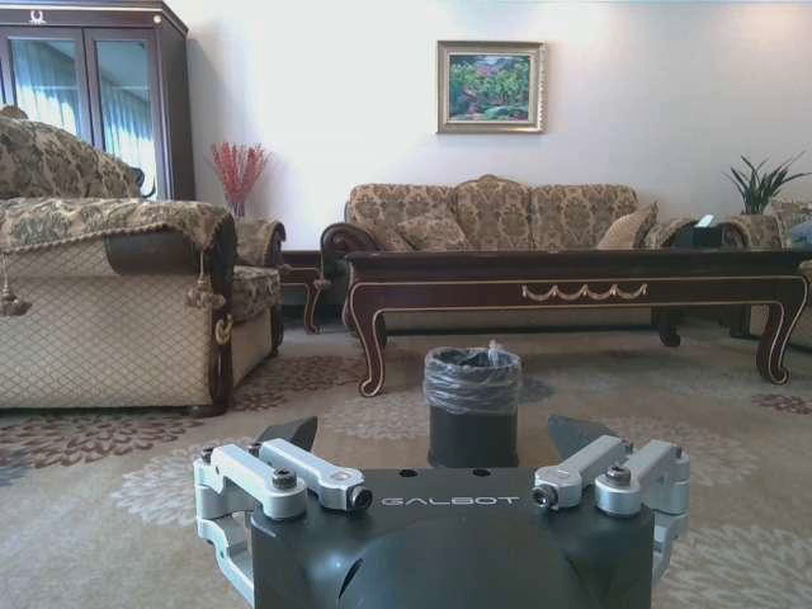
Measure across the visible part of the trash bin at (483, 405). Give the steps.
Real span ≈ 20.1 cm
Edges: (429, 405), (517, 405)
Apparent span = 517 - 429 = 88 px
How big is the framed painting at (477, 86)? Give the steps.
Real span ≈ 76.8 cm
Edges: (438, 86), (542, 86)
Apparent span = 542 - 438 = 104 px
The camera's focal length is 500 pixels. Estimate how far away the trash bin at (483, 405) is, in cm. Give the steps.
Depth = focal length × real span / apparent span = 500 × 20.1 / 88 = 114.2 cm
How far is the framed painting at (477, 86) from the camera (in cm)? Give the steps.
Depth = focal length × real span / apparent span = 500 × 76.8 / 104 = 369.2 cm
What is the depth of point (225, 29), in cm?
351.9
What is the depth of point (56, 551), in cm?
88.4
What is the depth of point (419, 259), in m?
1.658
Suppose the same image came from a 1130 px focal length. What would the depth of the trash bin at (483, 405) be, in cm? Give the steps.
Depth = focal length × real span / apparent span = 1130 × 20.1 / 88 = 258.1 cm
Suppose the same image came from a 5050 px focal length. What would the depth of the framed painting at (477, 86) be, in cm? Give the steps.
Depth = focal length × real span / apparent span = 5050 × 76.8 / 104 = 3729.2 cm
